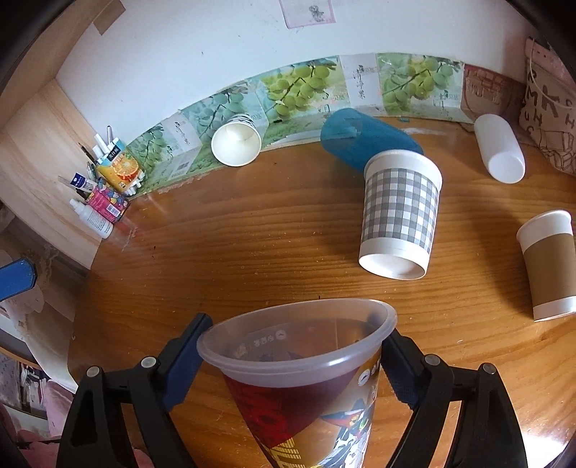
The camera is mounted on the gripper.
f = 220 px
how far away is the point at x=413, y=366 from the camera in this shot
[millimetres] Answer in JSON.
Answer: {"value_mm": 69}
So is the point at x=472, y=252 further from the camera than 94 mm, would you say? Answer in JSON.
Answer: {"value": true}
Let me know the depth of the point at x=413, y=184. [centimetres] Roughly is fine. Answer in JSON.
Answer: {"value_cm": 13}
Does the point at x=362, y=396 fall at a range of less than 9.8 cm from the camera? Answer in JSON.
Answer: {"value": true}
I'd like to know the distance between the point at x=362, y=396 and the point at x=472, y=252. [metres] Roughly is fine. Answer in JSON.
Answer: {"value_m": 0.17}
